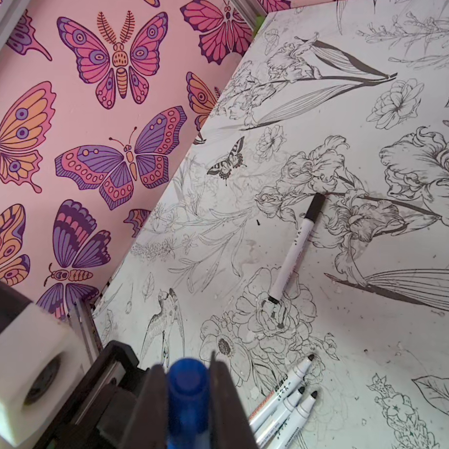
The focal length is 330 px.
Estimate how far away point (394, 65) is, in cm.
42.0
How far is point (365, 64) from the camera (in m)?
0.454
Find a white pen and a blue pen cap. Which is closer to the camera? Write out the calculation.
White pen: at (291, 261), depth ≈ 39.6 cm
Blue pen cap: at (190, 404), depth ≈ 8.2 cm
Comparison: 8.2 < 39.6
Closer: blue pen cap
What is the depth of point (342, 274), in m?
0.358
